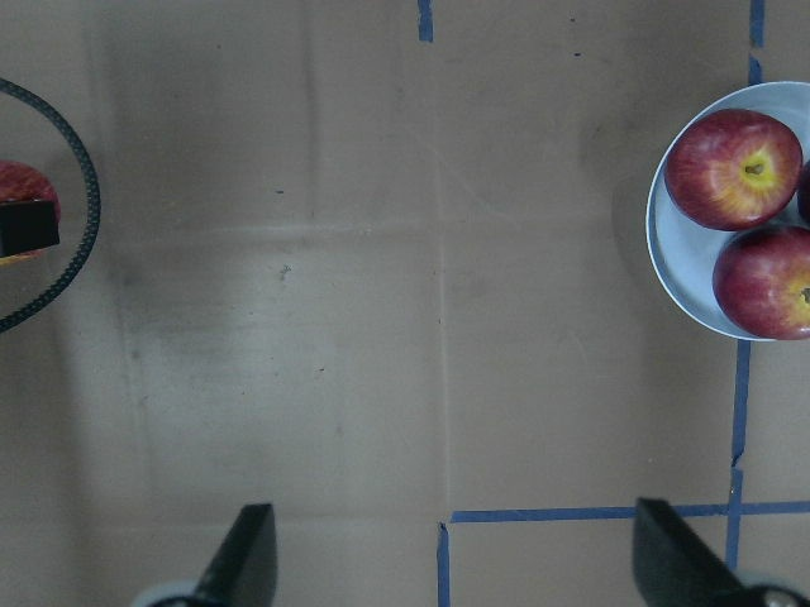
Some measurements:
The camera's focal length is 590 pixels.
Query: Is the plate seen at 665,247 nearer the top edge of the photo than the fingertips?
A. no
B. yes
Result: B.
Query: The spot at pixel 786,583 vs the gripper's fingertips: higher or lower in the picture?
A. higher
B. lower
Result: B.
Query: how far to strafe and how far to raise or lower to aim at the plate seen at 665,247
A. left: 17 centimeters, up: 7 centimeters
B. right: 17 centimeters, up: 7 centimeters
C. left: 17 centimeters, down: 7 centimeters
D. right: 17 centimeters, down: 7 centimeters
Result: B.
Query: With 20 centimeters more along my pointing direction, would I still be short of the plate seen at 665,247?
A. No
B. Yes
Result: B.
